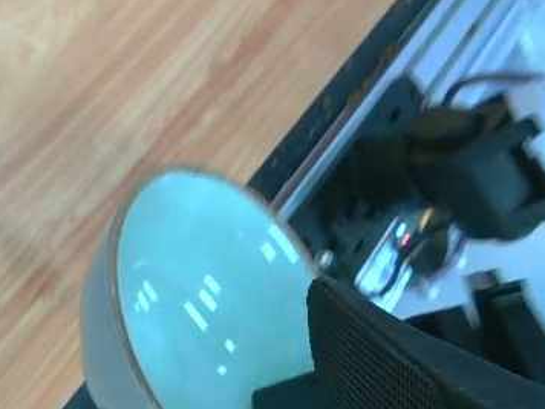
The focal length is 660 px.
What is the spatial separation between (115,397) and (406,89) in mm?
445

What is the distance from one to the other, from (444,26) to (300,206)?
0.816ft

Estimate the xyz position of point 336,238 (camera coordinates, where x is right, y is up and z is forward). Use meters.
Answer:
(0.045, -0.026, 0.524)

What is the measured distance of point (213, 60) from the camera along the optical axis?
0.48m

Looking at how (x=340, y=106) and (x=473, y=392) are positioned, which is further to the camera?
(x=340, y=106)

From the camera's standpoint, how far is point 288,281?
0.28 m

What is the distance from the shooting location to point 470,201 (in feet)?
1.47

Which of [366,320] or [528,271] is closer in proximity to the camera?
[366,320]

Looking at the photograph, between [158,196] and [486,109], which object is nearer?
[158,196]

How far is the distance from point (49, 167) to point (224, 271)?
17.7 centimetres

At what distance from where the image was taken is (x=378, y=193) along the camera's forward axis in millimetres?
524

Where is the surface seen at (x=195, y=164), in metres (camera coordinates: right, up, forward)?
(-0.055, 0.028, 0.459)

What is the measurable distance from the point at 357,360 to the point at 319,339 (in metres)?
0.02

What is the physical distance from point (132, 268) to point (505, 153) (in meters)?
0.27

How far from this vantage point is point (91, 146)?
41.4 centimetres

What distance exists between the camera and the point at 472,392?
0.09 metres

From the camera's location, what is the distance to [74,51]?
414 mm

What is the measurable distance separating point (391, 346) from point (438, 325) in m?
0.14

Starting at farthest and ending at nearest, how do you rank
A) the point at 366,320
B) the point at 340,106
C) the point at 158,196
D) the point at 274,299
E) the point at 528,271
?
the point at 528,271 > the point at 340,106 > the point at 274,299 > the point at 158,196 > the point at 366,320

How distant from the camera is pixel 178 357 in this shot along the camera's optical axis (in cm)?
25.2

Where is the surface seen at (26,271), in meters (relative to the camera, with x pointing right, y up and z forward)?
(-0.148, -0.041, 0.380)

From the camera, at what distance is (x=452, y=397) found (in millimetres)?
83

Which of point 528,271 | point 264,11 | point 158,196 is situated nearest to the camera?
point 158,196
